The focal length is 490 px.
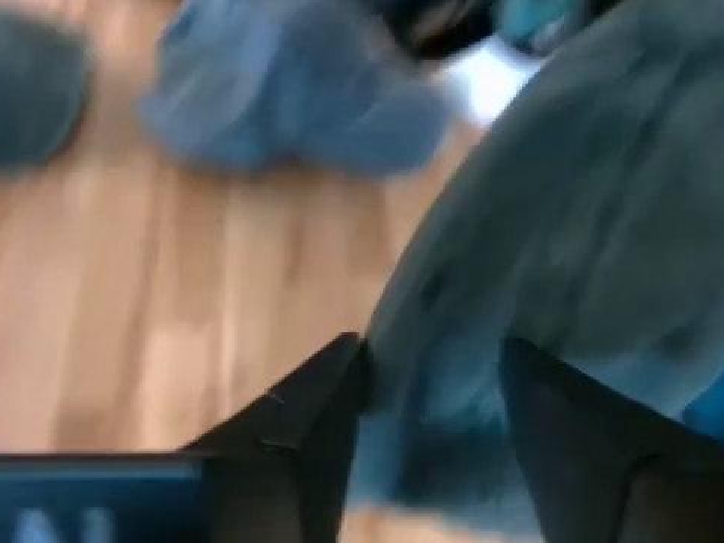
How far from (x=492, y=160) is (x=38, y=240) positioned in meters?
0.32

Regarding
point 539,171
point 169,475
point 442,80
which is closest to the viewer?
point 169,475

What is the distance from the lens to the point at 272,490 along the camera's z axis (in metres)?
0.05

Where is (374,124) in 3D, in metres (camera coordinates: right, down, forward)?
(0.012, -0.124, 0.412)

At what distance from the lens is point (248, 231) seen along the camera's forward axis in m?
0.37

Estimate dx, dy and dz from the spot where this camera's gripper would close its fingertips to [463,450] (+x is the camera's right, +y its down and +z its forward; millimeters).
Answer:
(5, 21, 2)

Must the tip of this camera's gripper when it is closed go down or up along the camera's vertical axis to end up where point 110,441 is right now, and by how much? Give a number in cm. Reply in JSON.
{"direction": "down", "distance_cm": 7.7}

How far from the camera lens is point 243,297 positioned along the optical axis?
13.78 inches

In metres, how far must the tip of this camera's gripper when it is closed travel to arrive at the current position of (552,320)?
0.03

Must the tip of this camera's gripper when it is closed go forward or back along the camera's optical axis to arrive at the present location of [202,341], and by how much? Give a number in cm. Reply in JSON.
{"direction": "forward", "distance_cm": 22.0}

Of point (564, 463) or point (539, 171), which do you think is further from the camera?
point (539, 171)

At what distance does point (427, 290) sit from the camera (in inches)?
4.03

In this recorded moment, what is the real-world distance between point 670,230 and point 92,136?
380 mm

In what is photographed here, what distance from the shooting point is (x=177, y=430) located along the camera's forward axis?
0.30m

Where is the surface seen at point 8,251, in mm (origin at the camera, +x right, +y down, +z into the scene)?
(-217, -13, 316)

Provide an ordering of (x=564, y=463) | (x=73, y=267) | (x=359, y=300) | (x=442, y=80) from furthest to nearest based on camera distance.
(x=442, y=80) > (x=359, y=300) > (x=73, y=267) > (x=564, y=463)

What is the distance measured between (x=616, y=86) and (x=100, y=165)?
35.3cm

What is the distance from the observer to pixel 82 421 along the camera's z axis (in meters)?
0.29

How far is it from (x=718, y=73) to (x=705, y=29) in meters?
0.01

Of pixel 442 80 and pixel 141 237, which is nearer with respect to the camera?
pixel 141 237

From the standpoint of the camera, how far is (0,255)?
1.028ft

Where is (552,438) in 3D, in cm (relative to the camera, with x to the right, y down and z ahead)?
(3.1, 2.7, 7.7)

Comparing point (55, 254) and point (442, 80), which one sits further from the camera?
point (442, 80)

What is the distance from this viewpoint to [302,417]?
6.8 cm

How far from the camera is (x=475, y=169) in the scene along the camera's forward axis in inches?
4.07

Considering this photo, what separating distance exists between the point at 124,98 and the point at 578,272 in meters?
0.39

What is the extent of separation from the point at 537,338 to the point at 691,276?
1.80 inches
